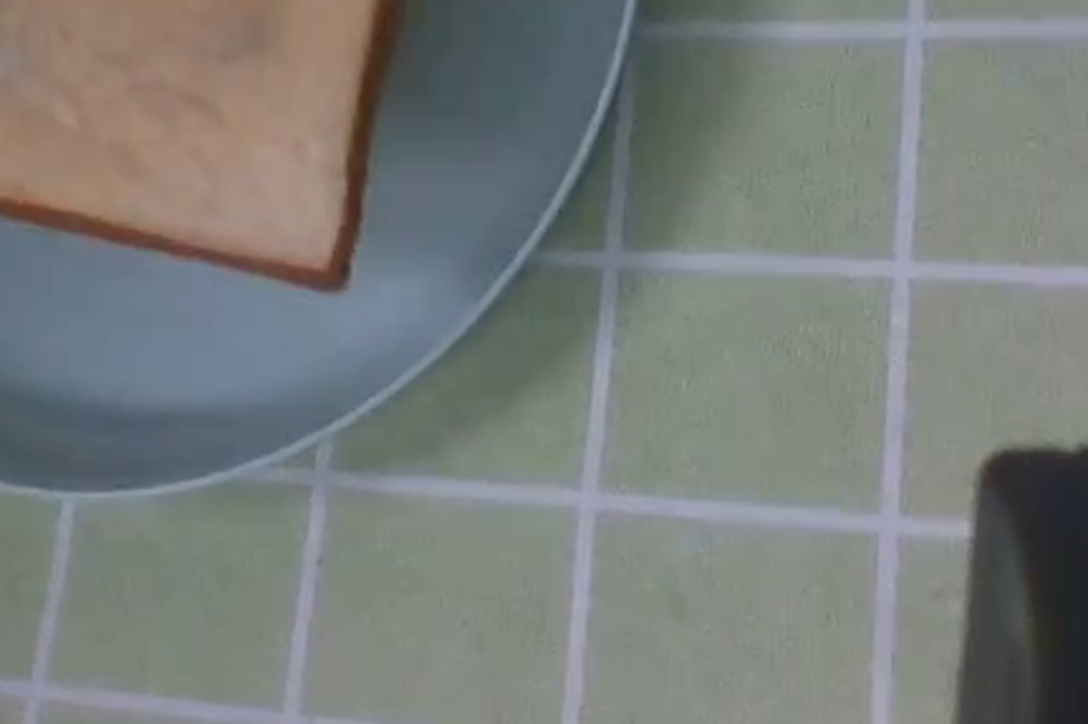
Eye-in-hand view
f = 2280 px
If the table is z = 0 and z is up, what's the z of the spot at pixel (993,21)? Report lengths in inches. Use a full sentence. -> Measured up from the table, the spot at pixel (993,21) is at 0.0 in.
